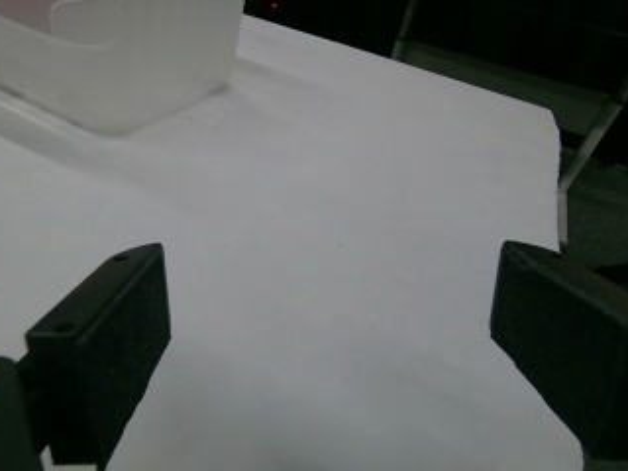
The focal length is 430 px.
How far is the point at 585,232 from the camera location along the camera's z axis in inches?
59.71

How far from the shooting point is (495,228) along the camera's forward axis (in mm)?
247

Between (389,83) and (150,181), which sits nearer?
(150,181)

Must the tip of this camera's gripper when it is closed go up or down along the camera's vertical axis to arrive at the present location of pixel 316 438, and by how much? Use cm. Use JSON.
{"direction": "down", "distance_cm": 5.8}

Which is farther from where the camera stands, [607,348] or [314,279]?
[314,279]

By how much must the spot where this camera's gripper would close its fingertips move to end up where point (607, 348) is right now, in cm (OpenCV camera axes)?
(4.3, 1.1, -4.4)

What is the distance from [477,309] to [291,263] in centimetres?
8.6

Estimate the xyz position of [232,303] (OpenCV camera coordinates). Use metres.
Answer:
(-0.033, 0.027, 0.170)

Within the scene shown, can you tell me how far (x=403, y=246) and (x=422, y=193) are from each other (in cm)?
5.6

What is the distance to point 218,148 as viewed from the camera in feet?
0.843

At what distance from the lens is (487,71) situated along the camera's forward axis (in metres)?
1.594

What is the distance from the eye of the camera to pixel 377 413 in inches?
5.78

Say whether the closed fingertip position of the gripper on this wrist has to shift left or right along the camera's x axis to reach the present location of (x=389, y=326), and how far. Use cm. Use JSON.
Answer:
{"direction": "right", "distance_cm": 2.7}

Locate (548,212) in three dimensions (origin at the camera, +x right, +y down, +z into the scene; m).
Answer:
(0.145, -0.014, 0.270)

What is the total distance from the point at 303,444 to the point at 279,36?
0.423m

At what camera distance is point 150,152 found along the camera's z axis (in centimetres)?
23.9

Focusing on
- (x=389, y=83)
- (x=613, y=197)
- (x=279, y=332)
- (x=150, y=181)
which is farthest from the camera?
(x=613, y=197)

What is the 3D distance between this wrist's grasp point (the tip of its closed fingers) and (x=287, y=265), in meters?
0.081

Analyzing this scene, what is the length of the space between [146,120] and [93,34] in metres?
0.054

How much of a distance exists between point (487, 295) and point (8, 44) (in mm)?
283

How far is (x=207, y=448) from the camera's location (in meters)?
0.126

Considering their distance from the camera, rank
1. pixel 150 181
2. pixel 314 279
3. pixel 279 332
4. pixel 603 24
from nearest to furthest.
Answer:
pixel 279 332 → pixel 314 279 → pixel 150 181 → pixel 603 24

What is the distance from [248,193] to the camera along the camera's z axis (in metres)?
0.227

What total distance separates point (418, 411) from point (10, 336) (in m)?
0.143

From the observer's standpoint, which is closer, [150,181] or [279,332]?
[279,332]

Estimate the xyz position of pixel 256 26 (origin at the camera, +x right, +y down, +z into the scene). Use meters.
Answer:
(-0.064, -0.229, 0.463)

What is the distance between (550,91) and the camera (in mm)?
1538
